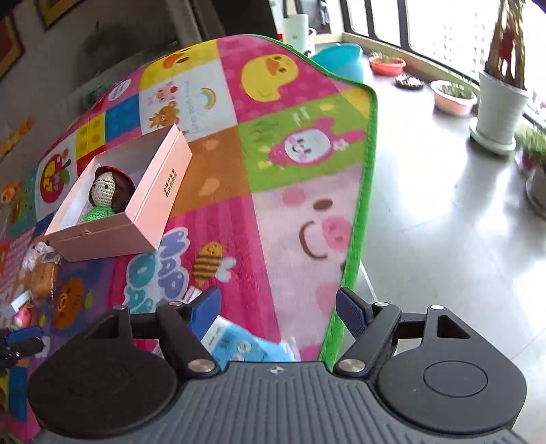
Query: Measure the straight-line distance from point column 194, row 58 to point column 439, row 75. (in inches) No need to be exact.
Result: about 81 in
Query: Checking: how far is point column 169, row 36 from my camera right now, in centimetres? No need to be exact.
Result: about 85 cm
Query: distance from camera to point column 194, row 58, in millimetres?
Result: about 456 mm
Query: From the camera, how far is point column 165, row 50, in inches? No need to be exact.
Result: about 33 in
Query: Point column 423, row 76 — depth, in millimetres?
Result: about 1675 mm
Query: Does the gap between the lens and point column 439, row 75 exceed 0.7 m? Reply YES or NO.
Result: YES
